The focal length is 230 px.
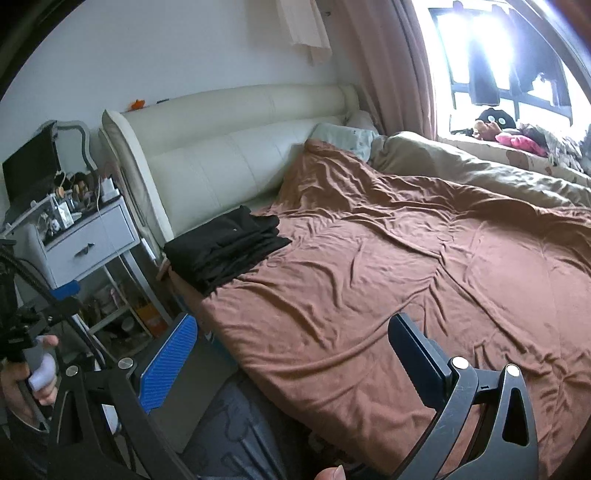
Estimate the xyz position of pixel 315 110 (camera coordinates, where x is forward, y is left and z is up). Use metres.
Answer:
(1.395, -0.166, 0.981)

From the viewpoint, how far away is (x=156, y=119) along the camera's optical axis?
0.751m

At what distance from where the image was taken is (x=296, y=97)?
1.254 meters

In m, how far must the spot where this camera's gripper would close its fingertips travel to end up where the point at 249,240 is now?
0.566

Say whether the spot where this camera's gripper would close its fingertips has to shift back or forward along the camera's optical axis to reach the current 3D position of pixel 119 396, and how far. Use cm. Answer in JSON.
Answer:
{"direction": "back", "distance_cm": 8.3}

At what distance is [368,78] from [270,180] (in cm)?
114.7

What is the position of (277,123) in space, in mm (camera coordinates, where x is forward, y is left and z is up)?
(1199, 83, 737)

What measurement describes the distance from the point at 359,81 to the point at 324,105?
0.360 metres

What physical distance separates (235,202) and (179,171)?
303mm

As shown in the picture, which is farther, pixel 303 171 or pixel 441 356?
pixel 303 171

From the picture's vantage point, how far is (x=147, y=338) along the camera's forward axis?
84.3 centimetres

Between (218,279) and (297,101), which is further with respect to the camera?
(297,101)

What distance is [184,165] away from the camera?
33.38 inches

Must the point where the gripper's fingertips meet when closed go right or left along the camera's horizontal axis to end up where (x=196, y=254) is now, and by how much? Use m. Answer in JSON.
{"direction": "left", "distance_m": 0.264}

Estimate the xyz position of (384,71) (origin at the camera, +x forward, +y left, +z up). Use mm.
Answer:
(1167, -661, 1268)

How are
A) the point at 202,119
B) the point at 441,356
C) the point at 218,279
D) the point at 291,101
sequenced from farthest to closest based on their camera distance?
the point at 291,101, the point at 202,119, the point at 218,279, the point at 441,356

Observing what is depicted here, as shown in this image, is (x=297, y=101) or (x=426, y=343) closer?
(x=426, y=343)

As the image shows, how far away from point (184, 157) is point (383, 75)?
4.736 feet

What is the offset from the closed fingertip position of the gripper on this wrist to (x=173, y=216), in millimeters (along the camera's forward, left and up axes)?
(714, 477, 176)

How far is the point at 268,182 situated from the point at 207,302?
0.799 meters

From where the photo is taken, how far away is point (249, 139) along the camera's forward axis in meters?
1.064

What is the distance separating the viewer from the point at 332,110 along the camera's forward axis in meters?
1.518

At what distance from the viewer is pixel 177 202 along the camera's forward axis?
841 mm

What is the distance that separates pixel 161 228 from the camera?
0.814 metres

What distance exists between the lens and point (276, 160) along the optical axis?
1.166 meters

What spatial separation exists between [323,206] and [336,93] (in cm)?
123.0

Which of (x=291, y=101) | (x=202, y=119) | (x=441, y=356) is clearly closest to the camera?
(x=441, y=356)
